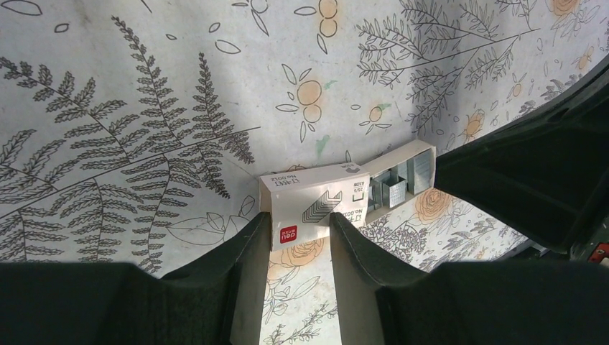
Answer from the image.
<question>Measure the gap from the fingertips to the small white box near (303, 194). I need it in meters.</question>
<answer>0.014 meters.</answer>
